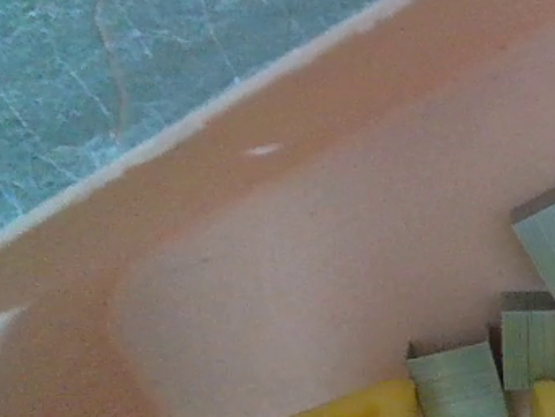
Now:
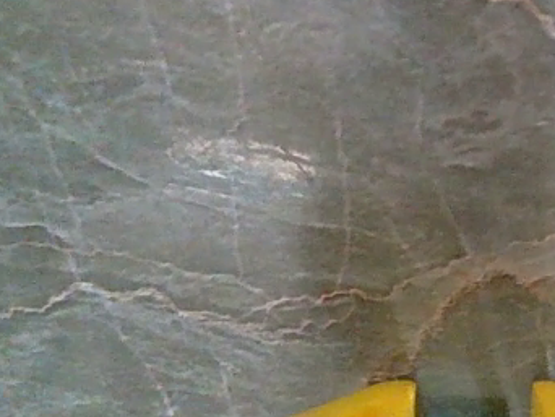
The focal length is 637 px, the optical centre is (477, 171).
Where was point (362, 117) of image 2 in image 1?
out of view
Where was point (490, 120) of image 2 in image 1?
out of view
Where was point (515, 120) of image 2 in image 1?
out of view
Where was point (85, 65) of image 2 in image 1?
out of view
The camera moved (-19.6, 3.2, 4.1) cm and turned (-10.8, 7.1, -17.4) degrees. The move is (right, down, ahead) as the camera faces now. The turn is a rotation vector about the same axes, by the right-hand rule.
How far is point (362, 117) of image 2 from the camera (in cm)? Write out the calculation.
Same point in image 1: out of view, so can't triangulate
Depth ≈ 7.5 cm
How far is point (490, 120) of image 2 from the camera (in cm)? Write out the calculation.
Same point in image 1: out of view, so can't triangulate
Depth ≈ 7.5 cm
